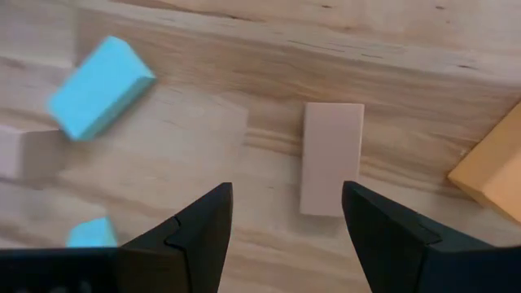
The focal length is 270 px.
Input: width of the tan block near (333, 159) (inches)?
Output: About 1.3 in, judging by the image.
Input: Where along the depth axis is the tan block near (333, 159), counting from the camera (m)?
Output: The camera is 0.154 m from the tan block near (333, 159).
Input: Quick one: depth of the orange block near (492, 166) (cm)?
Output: Roughly 11.9 cm from the viewpoint.
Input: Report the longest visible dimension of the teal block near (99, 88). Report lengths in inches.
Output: Probably 2.6 in.
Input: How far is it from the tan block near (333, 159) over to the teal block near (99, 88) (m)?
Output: Straight line: 0.143 m.
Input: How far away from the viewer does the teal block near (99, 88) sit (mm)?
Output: I'd say 154 mm.
